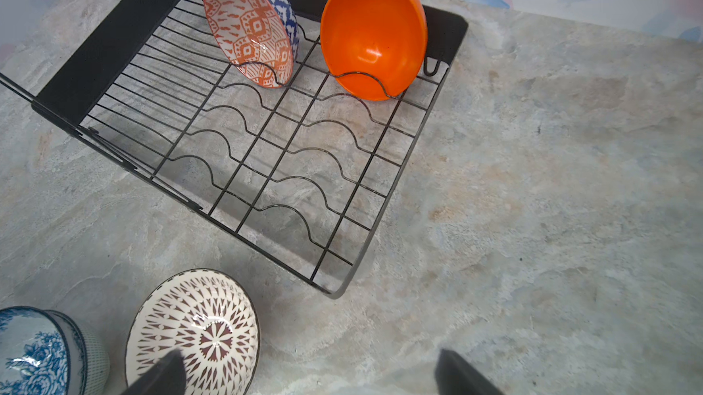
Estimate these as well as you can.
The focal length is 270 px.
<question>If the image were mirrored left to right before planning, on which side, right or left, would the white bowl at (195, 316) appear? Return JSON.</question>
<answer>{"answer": "right"}</answer>
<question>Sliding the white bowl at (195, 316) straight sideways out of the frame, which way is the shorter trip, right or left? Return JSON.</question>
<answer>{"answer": "left"}</answer>
